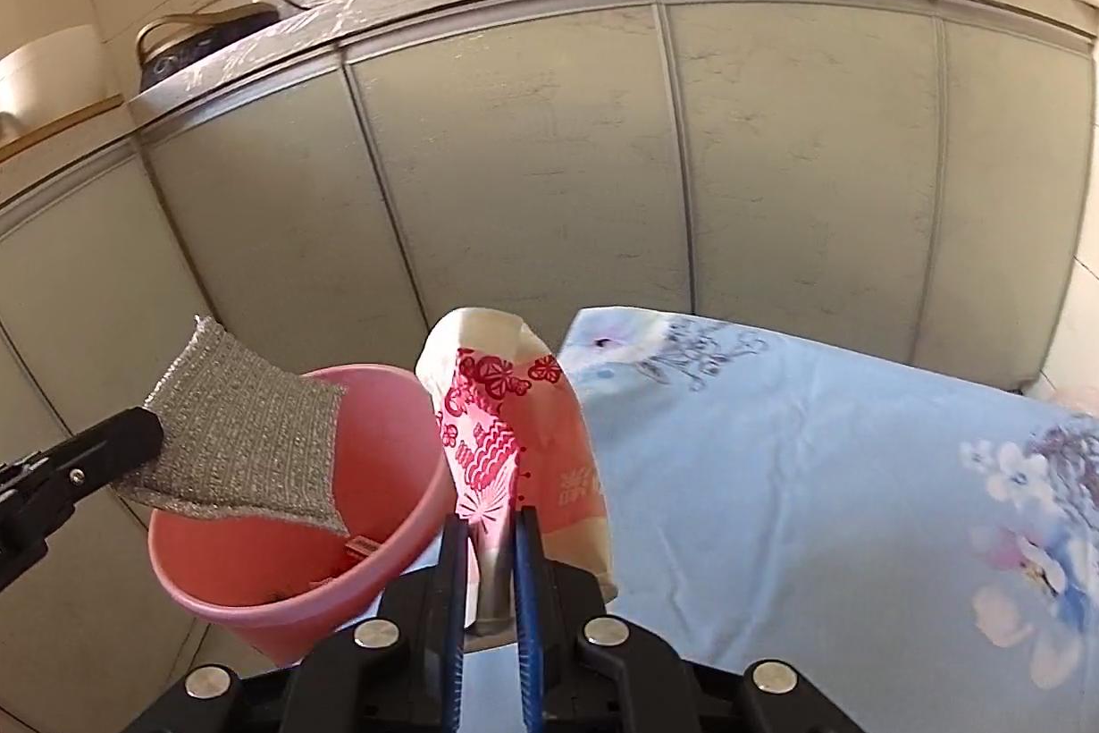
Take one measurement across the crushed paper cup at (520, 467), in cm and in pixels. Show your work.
Actual span ≈ 3.5 cm
Endpoints: (455, 481), (593, 453)
Span in the image = √((593 - 455)² + (481 - 453)²) = 141 px
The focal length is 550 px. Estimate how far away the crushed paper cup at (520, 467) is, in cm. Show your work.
Distance = focal length · actual span / span in the image = 550 · 3.5 / 141 = 13.7 cm
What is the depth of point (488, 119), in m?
0.63
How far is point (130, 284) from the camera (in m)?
0.69
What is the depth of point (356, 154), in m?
0.68
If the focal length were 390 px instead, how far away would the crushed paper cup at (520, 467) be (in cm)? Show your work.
Distance = focal length · actual span / span in the image = 390 · 3.5 / 141 = 9.7 cm
